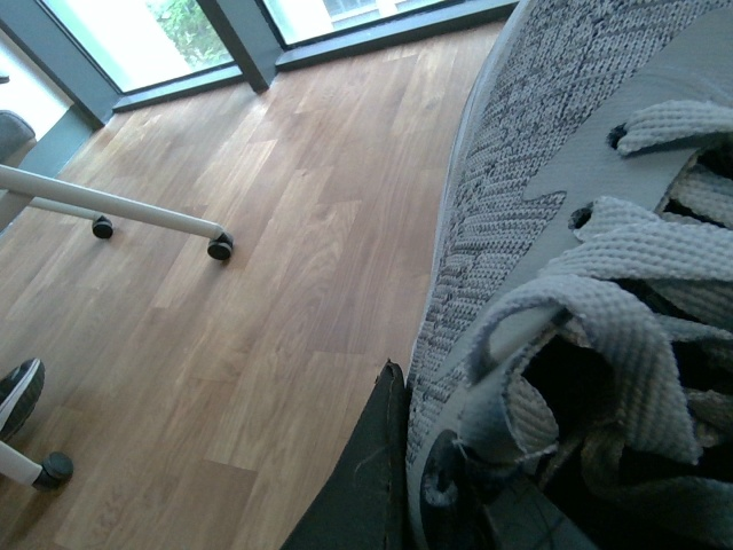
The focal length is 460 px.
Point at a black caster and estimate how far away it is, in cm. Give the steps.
Position in the image: (57, 464)
Edge pixels: (41, 466), (67, 480)
Size in the image = sqrt((67 - 41)**2 + (480 - 466)**2) = 30 px
Actual size ~ 5.0 cm
Depth = focal length * actual size / size in the image = 460 * 5.0 / 30 = 76.7 cm
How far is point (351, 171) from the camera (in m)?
1.00
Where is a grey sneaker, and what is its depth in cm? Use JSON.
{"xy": [568, 109], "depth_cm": 8.3}
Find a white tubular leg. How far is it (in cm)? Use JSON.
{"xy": [16, 466], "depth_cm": 75.0}
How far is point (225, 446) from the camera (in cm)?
70.1
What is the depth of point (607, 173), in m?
0.07
